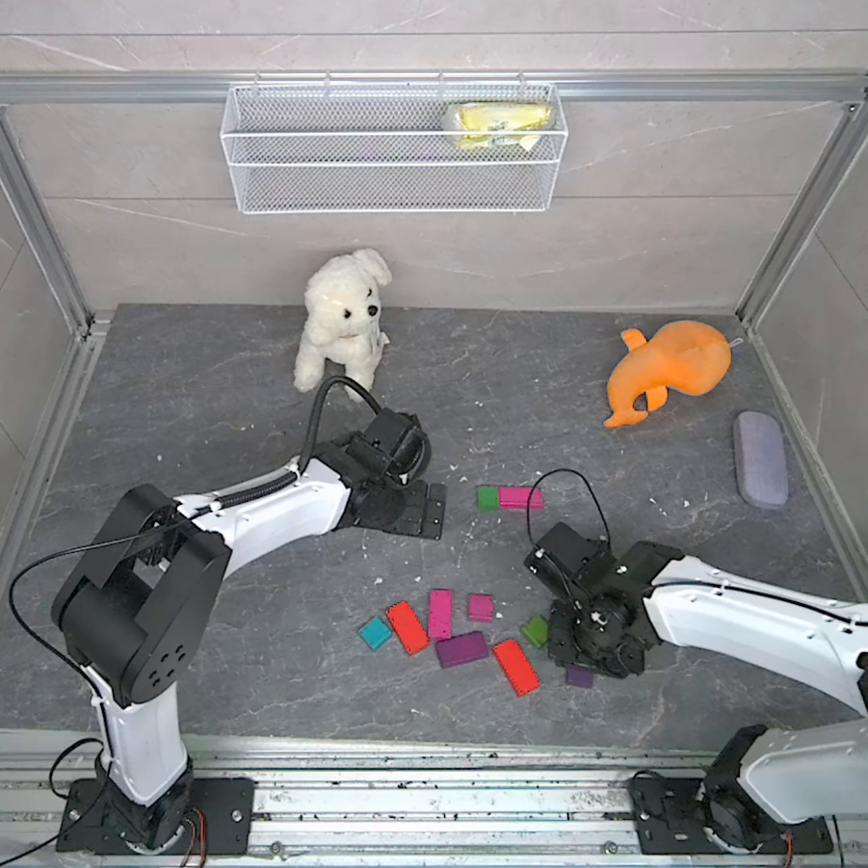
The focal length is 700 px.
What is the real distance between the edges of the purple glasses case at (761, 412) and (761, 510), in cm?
16.1
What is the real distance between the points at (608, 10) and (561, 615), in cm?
73.4
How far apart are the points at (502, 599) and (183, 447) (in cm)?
51.7
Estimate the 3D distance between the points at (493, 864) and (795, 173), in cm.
100.6
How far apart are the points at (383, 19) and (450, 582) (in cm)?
72.4
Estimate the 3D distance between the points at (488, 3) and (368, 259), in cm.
36.8
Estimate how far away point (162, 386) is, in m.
1.14
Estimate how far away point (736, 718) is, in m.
0.82
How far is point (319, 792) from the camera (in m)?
0.78
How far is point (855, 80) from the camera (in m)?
0.94
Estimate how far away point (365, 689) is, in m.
0.84
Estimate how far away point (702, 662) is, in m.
0.86
